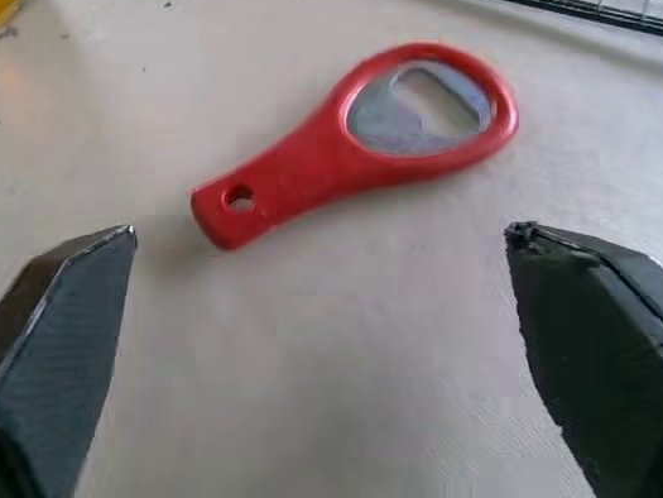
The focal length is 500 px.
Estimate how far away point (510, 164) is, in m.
0.136
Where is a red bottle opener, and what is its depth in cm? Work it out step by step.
Pixel: (350, 149)
Edges: (193, 191), (503, 81)
Span in pixels = sqrt((503 - 193)^2 + (191 - 81)^2) = 329 px
Real span ≈ 9.3 cm
Depth = focal length * real span / span in pixels = 500 * 9.3 / 329 = 14.1 cm
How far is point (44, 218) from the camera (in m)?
0.141
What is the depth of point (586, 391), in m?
0.072
